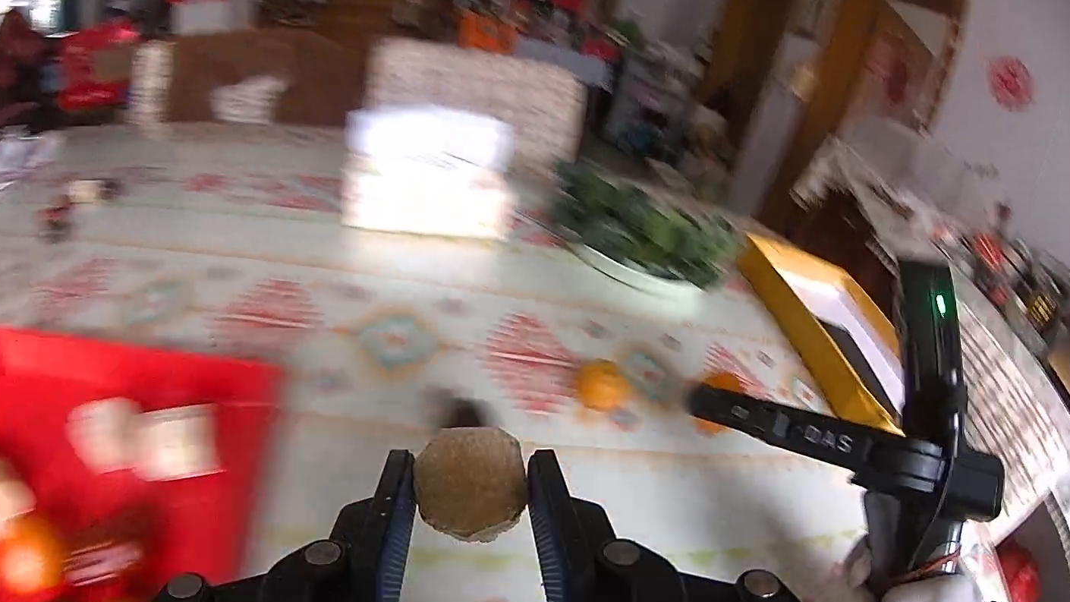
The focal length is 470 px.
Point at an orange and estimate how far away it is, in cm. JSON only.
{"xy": [602, 390], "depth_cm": 27.4}
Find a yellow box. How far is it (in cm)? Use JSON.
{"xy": [763, 260], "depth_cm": 47.2}
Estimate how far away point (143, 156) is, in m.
0.466
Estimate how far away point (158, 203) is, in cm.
38.3
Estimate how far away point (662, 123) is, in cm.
342.5
